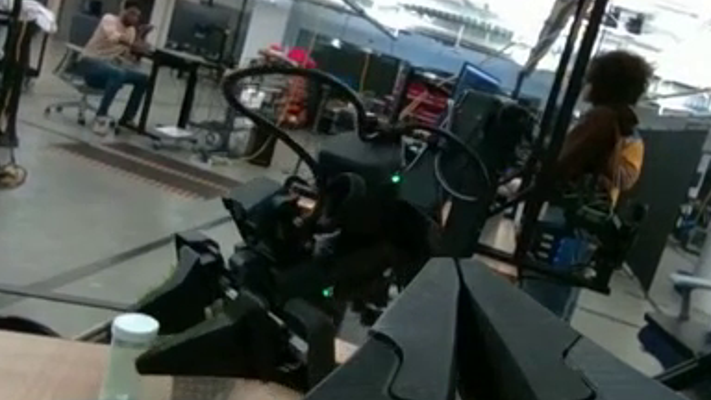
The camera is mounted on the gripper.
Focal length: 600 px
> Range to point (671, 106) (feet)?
15.4 feet.
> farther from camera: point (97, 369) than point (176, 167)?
No.
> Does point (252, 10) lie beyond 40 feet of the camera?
No.
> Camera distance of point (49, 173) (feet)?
13.5 feet.
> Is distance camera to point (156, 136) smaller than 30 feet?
Yes.
